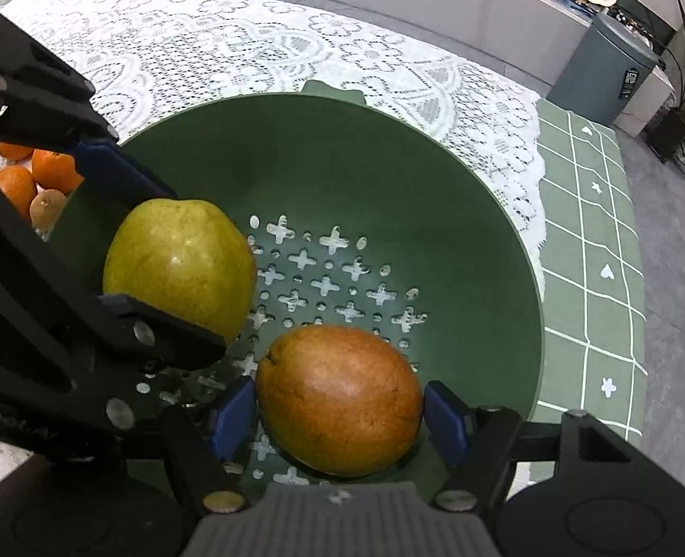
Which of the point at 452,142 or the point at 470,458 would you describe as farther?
the point at 452,142

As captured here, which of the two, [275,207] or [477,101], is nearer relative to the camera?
[275,207]

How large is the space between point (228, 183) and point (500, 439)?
0.577 feet

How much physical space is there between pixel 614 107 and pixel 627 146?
307mm

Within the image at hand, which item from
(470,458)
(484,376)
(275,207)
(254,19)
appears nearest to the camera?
(470,458)

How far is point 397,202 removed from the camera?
202 millimetres

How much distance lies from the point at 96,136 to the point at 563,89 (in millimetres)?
1417

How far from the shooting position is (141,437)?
8.3 centimetres

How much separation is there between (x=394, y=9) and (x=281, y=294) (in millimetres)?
1442

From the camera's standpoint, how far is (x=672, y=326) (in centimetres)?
80.8

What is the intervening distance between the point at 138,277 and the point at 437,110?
11.45 inches

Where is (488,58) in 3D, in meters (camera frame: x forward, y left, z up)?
(1.227, -0.534, 0.815)

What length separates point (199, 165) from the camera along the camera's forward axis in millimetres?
183

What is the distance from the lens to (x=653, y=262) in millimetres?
907

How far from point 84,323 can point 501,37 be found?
5.045ft

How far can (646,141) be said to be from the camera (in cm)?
123.1

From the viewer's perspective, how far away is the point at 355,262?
0.762 ft

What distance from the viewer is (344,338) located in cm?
13.8

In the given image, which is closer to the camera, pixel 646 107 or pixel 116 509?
pixel 116 509

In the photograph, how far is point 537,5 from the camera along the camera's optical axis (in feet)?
3.25

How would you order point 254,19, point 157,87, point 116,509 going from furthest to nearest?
point 254,19, point 157,87, point 116,509

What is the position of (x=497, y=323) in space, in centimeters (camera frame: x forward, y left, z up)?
(15.9, -6.6, -1.9)

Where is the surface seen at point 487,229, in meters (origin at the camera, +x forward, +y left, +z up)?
(0.169, -0.065, 0.022)
